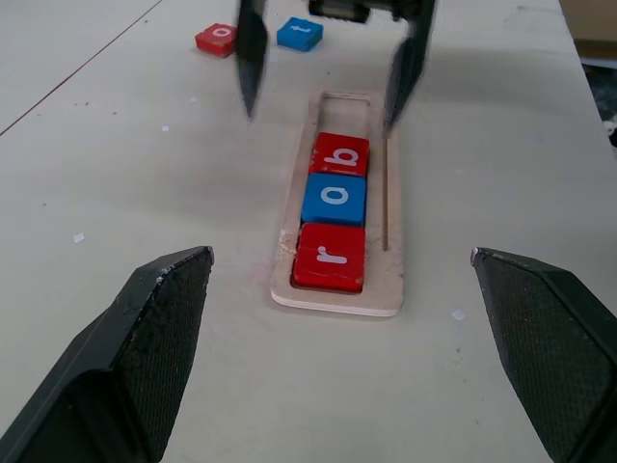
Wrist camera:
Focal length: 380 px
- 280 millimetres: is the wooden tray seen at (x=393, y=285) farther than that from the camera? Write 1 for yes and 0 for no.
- 0
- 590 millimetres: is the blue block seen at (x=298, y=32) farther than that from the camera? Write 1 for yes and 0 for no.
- 0
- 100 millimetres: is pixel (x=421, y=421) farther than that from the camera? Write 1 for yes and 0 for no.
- 1
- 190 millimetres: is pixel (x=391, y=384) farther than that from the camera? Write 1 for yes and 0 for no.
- 0
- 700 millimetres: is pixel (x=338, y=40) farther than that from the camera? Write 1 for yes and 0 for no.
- 0
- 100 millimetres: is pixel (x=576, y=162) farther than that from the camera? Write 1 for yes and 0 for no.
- 1
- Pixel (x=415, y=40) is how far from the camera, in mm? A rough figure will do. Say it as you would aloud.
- One hundred eighty-nine millimetres.
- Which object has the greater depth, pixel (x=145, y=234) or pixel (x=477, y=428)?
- Pixel (x=145, y=234).
